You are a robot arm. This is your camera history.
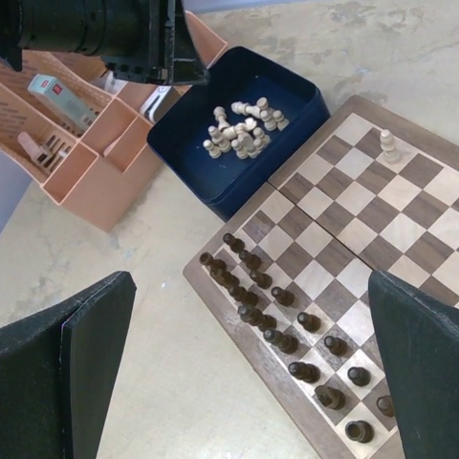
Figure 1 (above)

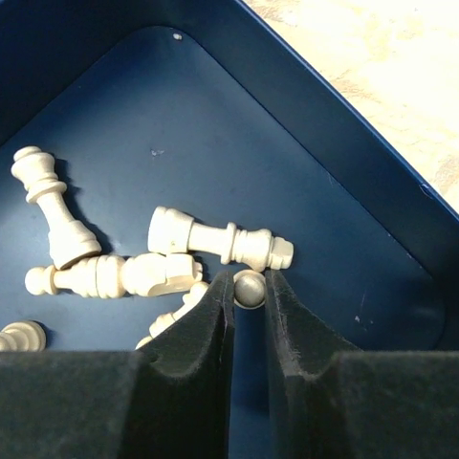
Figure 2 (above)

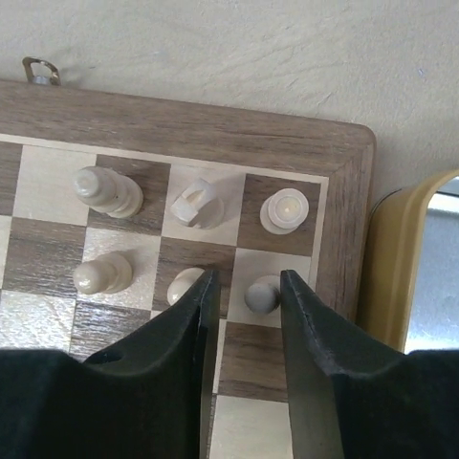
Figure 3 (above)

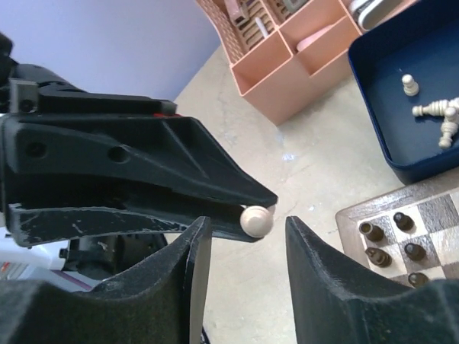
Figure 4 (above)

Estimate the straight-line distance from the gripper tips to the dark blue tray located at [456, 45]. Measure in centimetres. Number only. 37.4
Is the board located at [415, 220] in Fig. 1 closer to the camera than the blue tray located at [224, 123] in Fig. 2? no
